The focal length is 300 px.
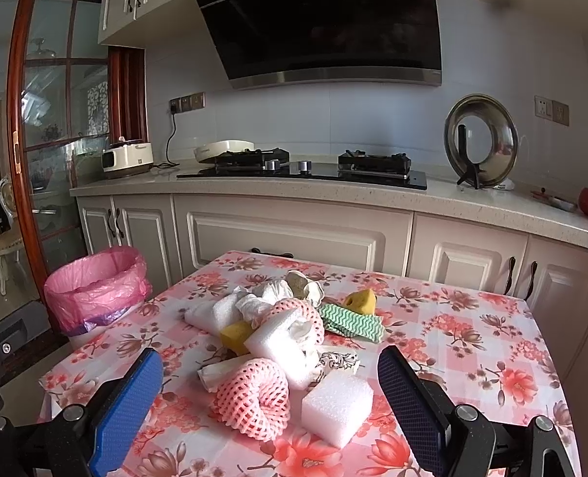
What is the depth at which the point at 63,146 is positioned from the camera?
1252mm

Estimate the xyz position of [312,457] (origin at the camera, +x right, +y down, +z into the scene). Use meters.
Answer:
(0.025, 0.232, 0.257)

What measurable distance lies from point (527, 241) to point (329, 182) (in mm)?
499

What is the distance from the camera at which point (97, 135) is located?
1449mm

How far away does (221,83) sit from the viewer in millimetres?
1350

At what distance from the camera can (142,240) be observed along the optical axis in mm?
1075

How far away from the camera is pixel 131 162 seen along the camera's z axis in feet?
4.389

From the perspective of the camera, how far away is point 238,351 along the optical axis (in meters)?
0.408

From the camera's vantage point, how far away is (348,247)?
0.741 metres

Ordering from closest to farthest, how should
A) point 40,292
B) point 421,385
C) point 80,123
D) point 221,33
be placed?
1. point 421,385
2. point 221,33
3. point 40,292
4. point 80,123

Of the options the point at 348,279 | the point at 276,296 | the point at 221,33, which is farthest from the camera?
the point at 221,33

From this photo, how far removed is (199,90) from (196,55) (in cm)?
22.0

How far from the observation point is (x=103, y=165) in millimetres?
1313

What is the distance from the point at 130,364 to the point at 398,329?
450mm

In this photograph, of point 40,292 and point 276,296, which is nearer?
point 276,296

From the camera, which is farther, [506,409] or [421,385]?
[506,409]

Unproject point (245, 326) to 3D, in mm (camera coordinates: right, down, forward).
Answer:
(-74, 134, 441)

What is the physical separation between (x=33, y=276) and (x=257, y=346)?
153.2 cm

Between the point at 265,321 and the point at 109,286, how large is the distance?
1.070 ft

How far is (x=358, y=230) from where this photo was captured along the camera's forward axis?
2.349 ft

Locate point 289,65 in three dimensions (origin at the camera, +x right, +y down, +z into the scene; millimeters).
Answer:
(-5, -705, 1075)

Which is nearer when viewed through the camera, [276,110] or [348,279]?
[348,279]

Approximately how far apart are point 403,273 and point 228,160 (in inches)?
27.91
